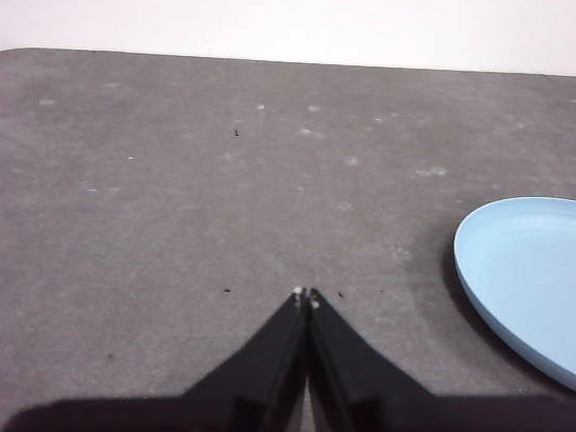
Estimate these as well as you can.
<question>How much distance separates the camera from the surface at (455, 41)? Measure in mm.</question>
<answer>Roughly 751 millimeters from the viewpoint.</answer>
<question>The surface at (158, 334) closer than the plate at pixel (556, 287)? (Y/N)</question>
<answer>Y</answer>
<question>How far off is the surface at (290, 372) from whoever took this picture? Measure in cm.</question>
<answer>That's 9.6 centimeters.</answer>
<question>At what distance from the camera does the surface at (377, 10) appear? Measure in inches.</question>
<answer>I'd estimate 28.2 inches.</answer>
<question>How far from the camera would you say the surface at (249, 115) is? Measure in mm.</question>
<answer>Maybe 553 millimeters.</answer>
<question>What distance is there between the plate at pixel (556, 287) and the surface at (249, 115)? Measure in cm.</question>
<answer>I get 36.4 centimeters.</answer>
